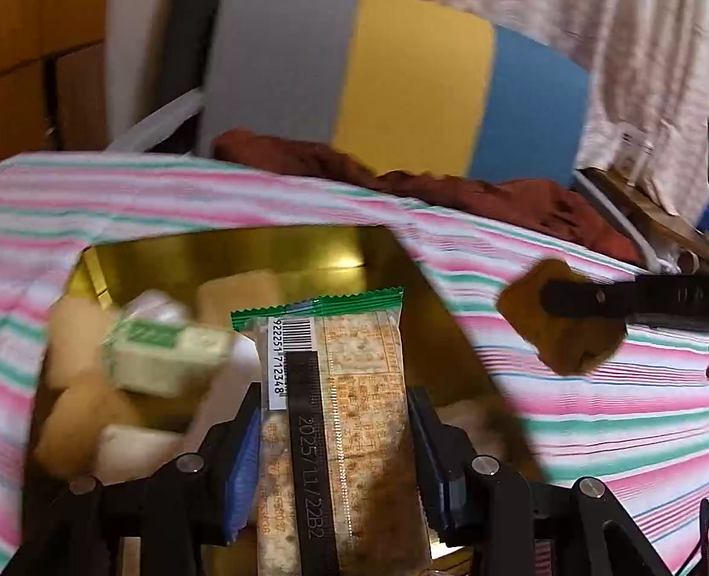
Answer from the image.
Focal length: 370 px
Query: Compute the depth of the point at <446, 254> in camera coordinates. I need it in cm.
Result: 42.3 centimetres
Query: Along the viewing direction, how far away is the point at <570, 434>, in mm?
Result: 257 millimetres
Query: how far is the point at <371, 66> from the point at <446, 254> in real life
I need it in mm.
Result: 671 millimetres
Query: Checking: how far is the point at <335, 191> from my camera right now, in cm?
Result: 47.3 centimetres
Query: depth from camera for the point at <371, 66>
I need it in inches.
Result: 32.7 inches
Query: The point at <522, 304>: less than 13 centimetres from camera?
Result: no
